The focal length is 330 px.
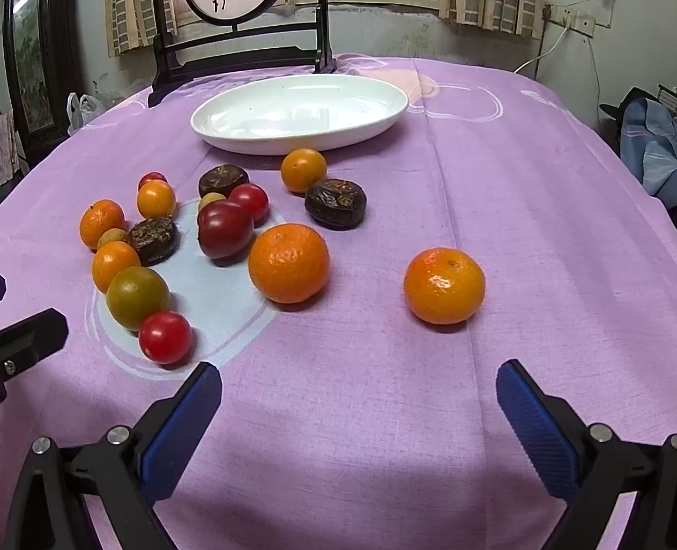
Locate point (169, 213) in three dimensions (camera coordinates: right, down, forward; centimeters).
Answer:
(-13.8, -4.9, 24.0)

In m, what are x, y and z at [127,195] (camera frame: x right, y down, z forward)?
(-0.216, -0.079, 0.280)

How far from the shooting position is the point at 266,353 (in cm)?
16.5

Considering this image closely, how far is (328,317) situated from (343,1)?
3.835 feet

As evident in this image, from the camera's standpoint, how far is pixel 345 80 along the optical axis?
0.417 m

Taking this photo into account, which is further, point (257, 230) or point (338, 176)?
point (338, 176)

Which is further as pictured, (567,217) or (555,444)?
(567,217)

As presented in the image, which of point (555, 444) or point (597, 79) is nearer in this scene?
point (555, 444)

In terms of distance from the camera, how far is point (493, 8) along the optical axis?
25.25 inches

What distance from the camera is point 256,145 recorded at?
26.8 cm

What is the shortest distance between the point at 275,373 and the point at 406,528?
0.312ft

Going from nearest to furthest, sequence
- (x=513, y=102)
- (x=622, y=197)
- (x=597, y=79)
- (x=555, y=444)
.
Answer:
1. (x=555, y=444)
2. (x=622, y=197)
3. (x=513, y=102)
4. (x=597, y=79)

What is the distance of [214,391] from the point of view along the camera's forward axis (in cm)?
10.4

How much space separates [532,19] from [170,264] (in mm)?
1119

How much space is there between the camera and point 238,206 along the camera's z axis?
0.671ft

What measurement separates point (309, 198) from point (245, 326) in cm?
9.8

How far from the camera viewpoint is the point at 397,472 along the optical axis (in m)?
0.119

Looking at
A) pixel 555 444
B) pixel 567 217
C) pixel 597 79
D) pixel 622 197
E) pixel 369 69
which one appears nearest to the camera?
pixel 555 444

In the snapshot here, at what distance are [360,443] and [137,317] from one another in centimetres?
13.3

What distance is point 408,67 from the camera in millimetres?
499

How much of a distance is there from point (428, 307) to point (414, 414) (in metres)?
0.053

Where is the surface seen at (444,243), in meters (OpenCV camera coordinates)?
(0.071, -0.021, 0.214)

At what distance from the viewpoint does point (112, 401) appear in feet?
0.462
